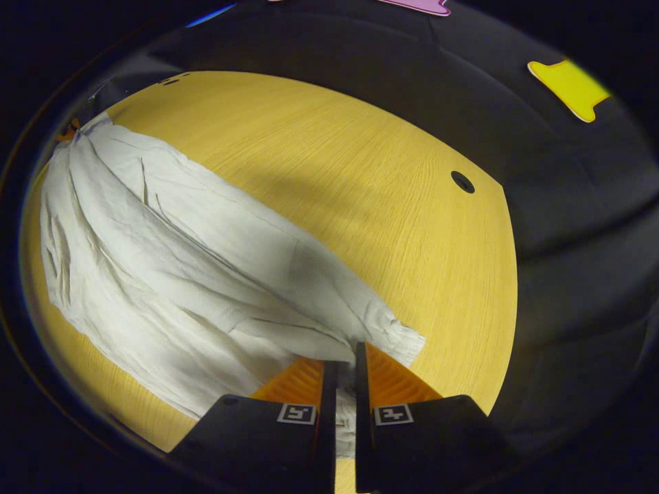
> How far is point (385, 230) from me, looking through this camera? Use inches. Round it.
Approximately 8 in.
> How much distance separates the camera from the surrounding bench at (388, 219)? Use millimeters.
Approximately 216 mm.
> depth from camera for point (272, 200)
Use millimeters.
Approximately 192 mm.
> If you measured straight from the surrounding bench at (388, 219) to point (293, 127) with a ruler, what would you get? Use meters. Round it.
Approximately 0.19 m.
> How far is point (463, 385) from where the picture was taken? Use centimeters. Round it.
Approximately 15 cm.
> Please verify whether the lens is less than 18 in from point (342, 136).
Yes.
